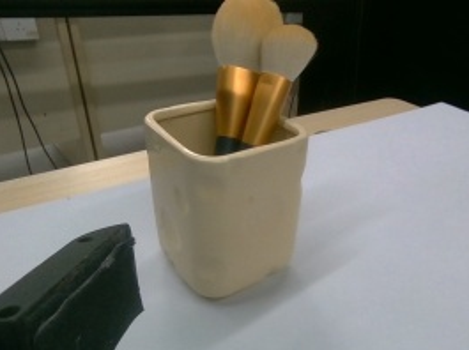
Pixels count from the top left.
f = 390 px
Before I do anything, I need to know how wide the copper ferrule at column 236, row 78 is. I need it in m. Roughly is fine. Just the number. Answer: 0.02
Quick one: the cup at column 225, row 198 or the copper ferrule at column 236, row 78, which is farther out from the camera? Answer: copper ferrule
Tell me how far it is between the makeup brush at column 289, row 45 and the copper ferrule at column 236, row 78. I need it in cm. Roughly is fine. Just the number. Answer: 4
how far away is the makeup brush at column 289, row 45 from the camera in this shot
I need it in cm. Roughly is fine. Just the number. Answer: 23
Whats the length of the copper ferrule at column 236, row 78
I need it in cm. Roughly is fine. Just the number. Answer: 4
